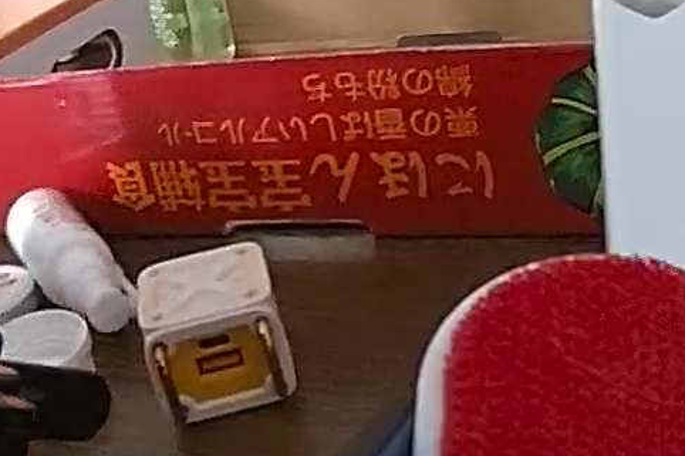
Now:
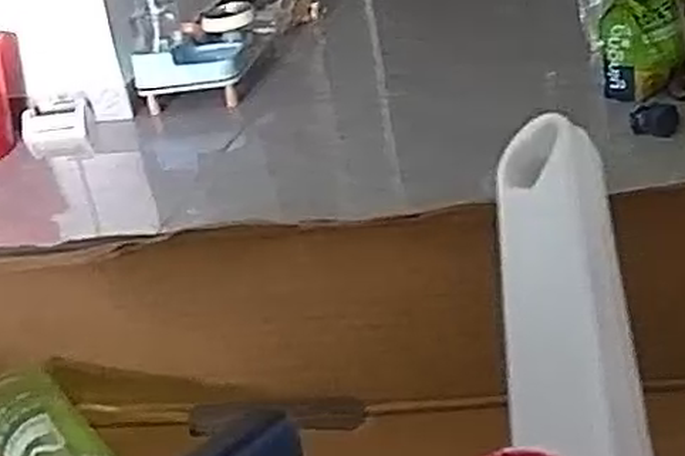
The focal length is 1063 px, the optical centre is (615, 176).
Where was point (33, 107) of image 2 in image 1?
hidden
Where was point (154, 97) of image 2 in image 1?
hidden
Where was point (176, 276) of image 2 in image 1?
out of view
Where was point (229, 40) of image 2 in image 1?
hidden
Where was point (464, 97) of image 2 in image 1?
hidden
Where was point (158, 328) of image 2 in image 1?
out of view
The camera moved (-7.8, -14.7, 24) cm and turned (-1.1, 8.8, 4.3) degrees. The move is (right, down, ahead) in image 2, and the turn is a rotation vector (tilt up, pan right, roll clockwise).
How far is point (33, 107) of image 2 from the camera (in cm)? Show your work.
In image 1: hidden, so can't triangulate
Estimated depth ≈ 262.3 cm
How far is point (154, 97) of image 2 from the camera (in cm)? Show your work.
In image 1: hidden, so can't triangulate
Estimated depth ≈ 268.2 cm
